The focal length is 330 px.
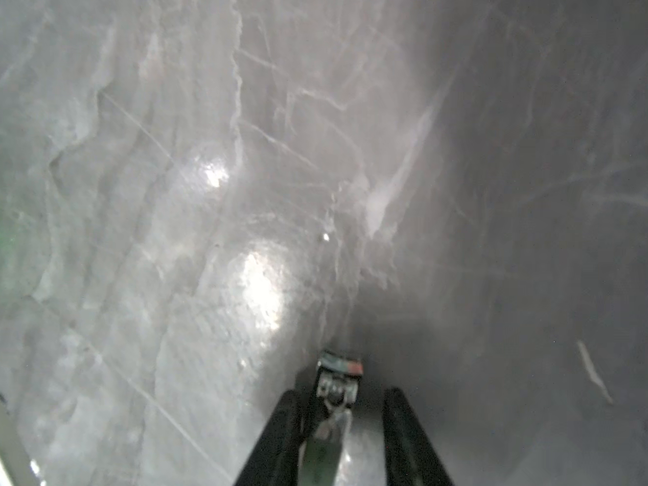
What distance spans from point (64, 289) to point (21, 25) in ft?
0.232

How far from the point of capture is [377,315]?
9.3cm

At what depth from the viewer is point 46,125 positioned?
9.2 cm

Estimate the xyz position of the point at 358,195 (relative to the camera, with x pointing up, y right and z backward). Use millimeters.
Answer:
(12, 10, -89)

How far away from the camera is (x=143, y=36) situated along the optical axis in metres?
0.087

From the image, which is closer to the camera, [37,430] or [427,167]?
[427,167]

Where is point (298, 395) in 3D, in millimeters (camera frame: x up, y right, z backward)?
(-41, -7, -98)

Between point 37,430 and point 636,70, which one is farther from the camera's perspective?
point 37,430

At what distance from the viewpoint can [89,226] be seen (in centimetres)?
9.6

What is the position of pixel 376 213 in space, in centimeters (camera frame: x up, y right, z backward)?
(0.8, 1.4, -8.9)

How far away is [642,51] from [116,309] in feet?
0.507

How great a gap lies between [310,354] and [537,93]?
88mm

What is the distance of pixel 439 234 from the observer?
0.290ft

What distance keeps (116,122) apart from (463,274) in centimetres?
10.4

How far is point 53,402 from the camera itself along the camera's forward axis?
4.11 inches

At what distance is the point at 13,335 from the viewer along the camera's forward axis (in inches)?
4.03

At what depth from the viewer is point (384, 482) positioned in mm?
100

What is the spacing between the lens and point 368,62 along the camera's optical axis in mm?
84

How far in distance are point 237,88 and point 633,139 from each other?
0.336 ft

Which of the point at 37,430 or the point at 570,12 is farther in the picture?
the point at 37,430

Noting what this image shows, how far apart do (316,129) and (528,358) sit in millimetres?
81
